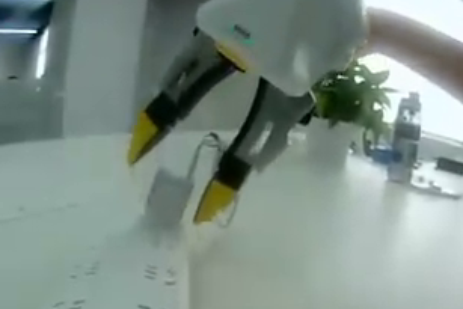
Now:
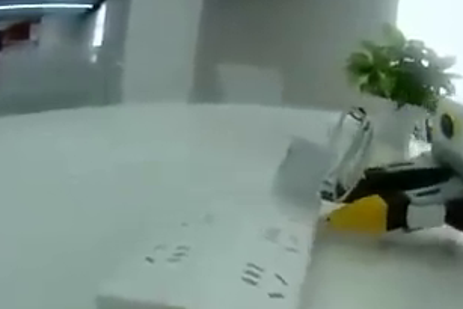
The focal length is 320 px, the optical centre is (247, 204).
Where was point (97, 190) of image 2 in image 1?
[56, 237]
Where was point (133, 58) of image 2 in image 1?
[75, 85]
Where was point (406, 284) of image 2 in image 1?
[340, 303]
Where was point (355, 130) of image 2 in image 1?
moved
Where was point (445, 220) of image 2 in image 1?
moved
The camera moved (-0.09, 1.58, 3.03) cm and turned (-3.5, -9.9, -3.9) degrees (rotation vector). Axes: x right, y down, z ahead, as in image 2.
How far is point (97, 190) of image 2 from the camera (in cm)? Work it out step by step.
In image 1: (56, 237)
Lens distortion: too large to triangulate
Depth ≈ 25.9 cm
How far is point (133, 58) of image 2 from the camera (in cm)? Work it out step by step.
In image 1: (75, 85)
Lens distortion: too large to triangulate
Depth ≈ 220.2 cm
